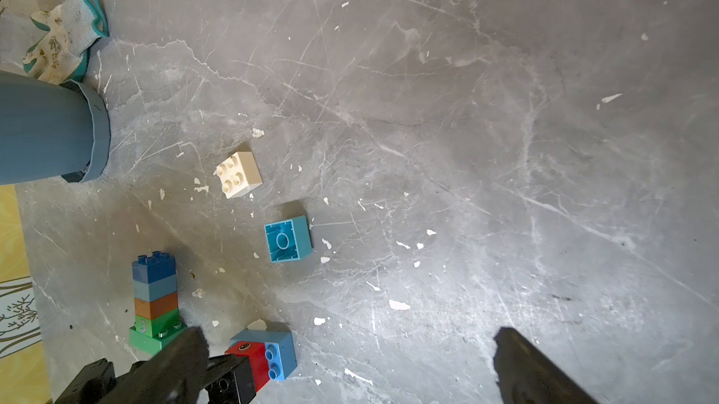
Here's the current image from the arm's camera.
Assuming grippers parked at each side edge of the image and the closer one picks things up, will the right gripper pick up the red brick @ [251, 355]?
no
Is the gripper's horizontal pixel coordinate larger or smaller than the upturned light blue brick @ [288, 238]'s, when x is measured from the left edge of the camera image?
larger
